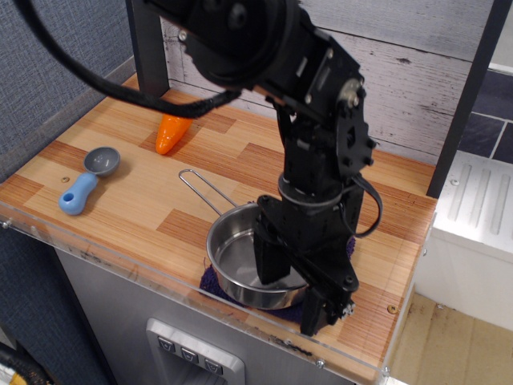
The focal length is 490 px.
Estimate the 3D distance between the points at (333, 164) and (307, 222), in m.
0.041
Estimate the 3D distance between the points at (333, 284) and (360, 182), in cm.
6.6
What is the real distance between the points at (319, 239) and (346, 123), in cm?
8.9
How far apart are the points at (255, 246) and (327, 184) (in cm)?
9.9
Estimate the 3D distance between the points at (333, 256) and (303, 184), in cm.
5.7
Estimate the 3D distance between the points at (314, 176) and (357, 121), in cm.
3.9
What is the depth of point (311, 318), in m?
0.320
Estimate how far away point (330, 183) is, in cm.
28.6
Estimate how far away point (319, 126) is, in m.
0.284
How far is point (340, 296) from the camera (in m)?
0.303
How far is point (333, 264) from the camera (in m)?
0.305
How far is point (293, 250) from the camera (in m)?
0.316
